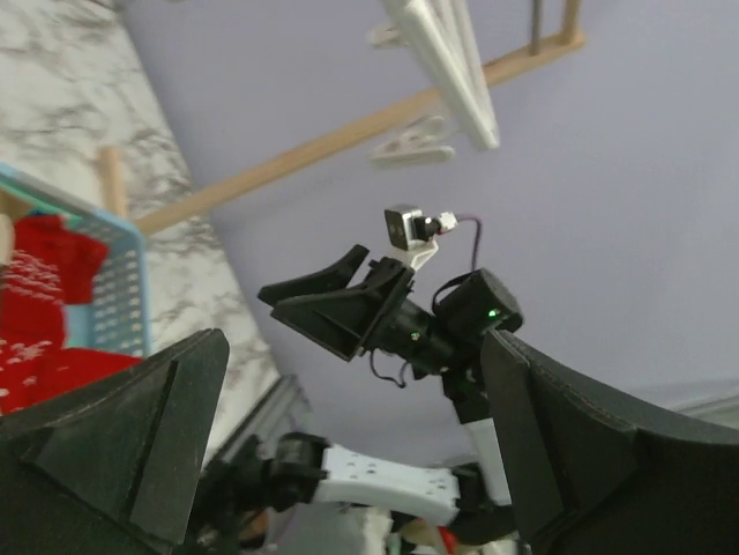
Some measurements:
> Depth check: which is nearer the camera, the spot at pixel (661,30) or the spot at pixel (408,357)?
the spot at pixel (408,357)
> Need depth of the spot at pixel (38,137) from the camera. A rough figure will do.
535 mm
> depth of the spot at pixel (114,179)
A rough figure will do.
605 mm
